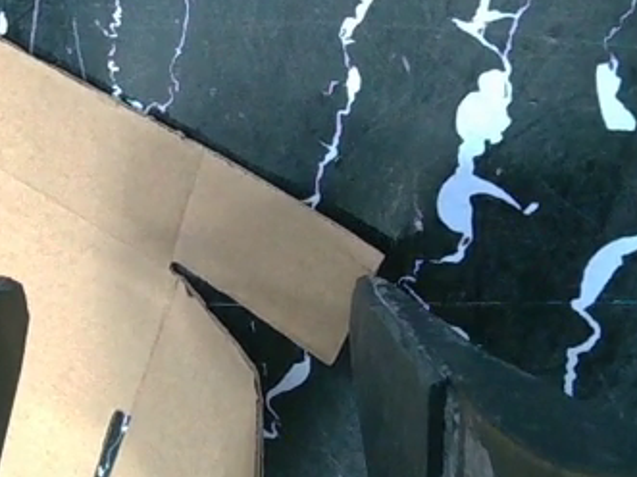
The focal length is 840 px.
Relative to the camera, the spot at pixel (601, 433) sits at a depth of 0.08m.
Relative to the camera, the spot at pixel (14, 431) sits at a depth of 0.21m.
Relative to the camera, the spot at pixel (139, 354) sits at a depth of 0.18m.
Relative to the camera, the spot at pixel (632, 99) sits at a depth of 0.13m.
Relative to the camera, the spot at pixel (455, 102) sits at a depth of 0.14m.
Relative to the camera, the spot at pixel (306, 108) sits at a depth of 0.15m.
